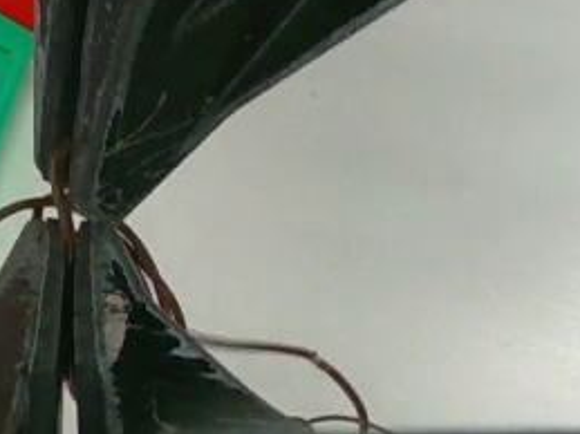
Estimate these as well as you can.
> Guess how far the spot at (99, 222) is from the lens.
139 millimetres
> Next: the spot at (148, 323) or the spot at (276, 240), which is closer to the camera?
the spot at (148, 323)
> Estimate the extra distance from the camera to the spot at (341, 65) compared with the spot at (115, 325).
391 millimetres
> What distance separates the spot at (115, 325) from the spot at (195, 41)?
60 millimetres
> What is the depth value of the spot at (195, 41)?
146 millimetres
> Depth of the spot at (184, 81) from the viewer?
151 millimetres
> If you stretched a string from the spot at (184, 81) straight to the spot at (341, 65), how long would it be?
347 millimetres
